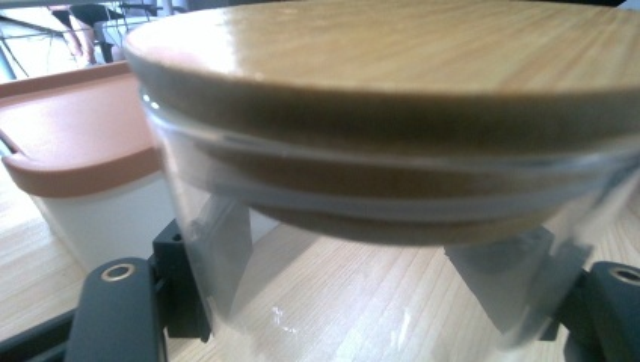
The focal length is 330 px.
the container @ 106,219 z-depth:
14.7 cm
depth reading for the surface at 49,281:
21.0 cm
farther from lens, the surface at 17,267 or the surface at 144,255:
The surface at 17,267
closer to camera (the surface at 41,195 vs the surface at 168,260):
The surface at 168,260
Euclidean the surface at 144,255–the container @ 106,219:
3.3 cm
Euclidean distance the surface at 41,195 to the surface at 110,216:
2.6 cm
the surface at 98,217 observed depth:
14.5 cm
